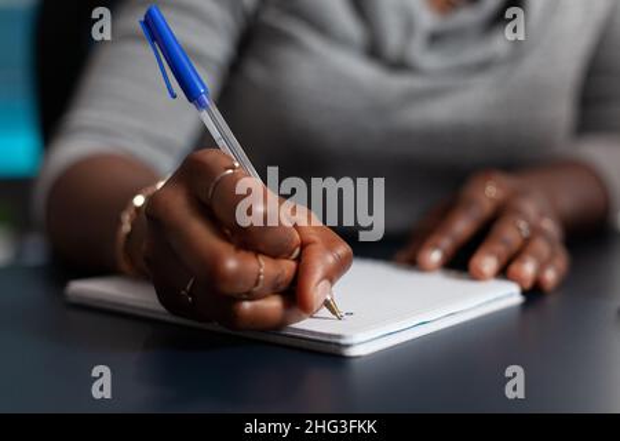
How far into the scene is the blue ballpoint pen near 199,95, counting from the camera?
Somewhere near 50.9 cm.
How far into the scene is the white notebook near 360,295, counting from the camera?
Somewhere near 55.3 cm.
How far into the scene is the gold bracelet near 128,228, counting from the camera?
Somewhere near 60.4 cm.
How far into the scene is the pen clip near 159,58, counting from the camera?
Somewhere near 51.8 cm.
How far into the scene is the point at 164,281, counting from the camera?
Somewhere near 52.0 cm.
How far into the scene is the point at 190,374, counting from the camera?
Somewhere near 47.8 cm.
